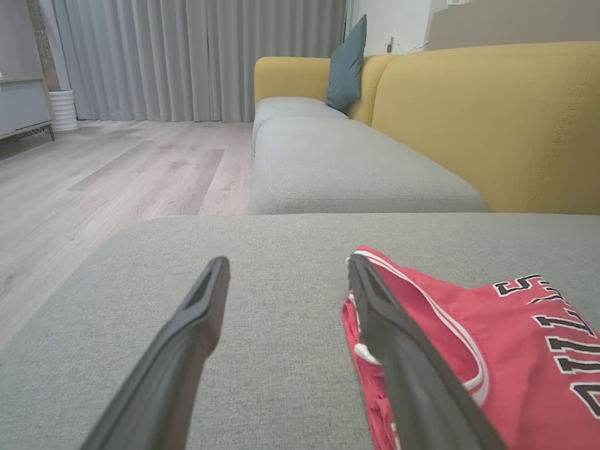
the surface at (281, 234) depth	43.2 cm
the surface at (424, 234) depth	44.4 cm
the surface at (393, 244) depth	41.0 cm
